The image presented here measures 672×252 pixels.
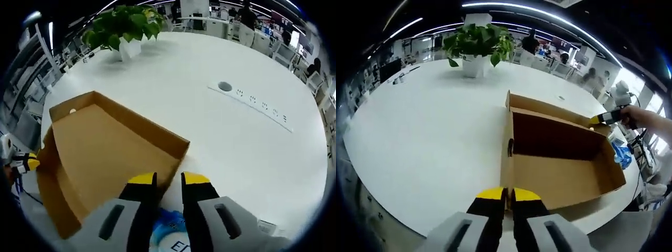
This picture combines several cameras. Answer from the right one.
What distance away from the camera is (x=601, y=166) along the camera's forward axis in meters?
0.229

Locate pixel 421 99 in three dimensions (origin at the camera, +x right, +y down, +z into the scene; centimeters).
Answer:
(-33.6, -14.2, 30.5)

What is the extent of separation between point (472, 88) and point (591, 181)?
1.706 ft

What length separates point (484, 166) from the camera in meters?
0.210

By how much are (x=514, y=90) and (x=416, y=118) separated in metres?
0.399

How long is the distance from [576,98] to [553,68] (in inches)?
78.69

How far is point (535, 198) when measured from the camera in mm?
83

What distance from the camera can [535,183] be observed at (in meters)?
0.194

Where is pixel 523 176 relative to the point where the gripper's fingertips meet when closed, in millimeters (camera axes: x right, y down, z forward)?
(30, 24, 77)

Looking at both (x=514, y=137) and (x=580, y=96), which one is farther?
(x=580, y=96)

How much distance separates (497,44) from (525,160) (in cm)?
49.4

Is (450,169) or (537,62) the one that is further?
(537,62)

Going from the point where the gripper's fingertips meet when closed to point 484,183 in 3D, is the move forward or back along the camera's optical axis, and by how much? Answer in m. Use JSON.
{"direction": "forward", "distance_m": 0.064}

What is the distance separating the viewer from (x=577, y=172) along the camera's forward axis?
231mm

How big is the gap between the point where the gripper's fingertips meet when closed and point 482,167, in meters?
0.098

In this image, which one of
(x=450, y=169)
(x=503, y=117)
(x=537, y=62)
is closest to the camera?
(x=450, y=169)

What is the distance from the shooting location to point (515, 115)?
19.0 centimetres

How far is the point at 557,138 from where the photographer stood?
0.730 ft

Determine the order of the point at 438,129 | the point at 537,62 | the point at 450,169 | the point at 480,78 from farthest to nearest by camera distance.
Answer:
the point at 537,62 > the point at 480,78 > the point at 438,129 > the point at 450,169

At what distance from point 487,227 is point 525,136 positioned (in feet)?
0.609

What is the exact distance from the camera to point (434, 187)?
0.513ft

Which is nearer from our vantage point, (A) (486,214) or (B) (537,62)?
(A) (486,214)

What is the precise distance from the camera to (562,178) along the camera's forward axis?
0.211m

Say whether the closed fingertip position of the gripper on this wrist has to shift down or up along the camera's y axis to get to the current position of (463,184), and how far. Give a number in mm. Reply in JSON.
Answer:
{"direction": "down", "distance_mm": 36}

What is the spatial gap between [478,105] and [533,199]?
1.041 ft

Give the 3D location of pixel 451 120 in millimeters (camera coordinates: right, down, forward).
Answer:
(-158, -45, 270)

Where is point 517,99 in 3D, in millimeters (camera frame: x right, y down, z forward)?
(24, -111, 318)
